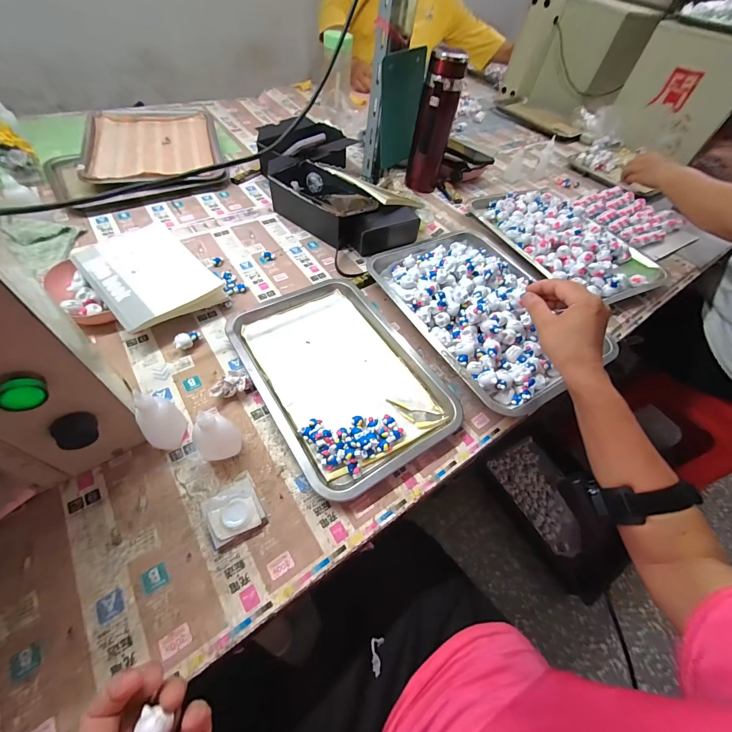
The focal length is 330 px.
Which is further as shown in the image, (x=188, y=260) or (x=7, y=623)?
(x=188, y=260)

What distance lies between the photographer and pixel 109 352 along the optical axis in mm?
444

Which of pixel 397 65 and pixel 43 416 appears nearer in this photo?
pixel 43 416

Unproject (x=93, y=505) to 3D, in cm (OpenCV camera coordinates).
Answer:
(-27.7, 14.3, 33.3)

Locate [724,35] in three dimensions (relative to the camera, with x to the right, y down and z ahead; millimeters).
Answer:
(915, -844, 833)

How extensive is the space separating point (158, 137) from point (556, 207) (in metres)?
0.944

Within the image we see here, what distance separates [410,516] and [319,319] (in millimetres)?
784

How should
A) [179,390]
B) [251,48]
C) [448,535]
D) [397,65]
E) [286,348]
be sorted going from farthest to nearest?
[251,48] > [448,535] > [397,65] > [286,348] > [179,390]

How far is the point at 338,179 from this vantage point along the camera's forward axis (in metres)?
0.660

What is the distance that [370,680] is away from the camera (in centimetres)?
37.1

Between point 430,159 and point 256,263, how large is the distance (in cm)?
44.4

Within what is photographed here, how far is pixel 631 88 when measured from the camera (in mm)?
1031

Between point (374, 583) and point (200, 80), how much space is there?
2856 millimetres

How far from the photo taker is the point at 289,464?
37.3cm

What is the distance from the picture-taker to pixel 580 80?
1.155m

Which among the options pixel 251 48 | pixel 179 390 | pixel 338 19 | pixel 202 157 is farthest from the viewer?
pixel 251 48

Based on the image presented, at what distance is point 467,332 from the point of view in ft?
1.573

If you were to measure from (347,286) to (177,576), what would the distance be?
1.388ft

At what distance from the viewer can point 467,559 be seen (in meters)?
1.012

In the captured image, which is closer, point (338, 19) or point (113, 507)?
point (113, 507)

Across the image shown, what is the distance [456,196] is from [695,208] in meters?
0.519

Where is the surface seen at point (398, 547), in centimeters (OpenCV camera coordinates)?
(4.7, 26.8, 48.2)

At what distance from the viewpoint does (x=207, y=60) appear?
2006mm
